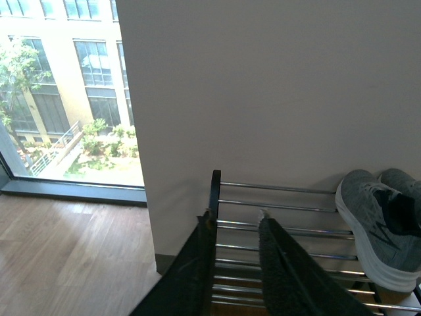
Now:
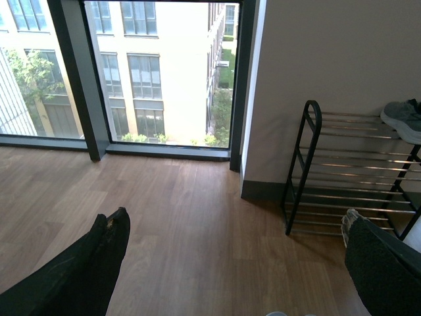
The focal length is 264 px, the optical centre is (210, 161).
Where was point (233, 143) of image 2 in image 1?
hidden
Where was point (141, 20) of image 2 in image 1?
hidden
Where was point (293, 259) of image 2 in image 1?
hidden
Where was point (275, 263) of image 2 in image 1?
hidden
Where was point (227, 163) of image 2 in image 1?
hidden
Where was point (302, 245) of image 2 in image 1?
hidden
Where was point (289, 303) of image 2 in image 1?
out of view
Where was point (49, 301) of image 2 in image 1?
on the gripper
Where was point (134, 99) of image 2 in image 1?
[126, 89]
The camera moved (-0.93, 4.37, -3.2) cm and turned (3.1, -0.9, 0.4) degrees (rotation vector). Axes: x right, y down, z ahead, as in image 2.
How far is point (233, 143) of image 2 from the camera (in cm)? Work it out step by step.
Same point in image 1: hidden, so can't triangulate
Estimated depth ≈ 130.2 cm
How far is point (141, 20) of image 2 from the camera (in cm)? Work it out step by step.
Same point in image 1: hidden, so can't triangulate
Estimated depth ≈ 120.9 cm
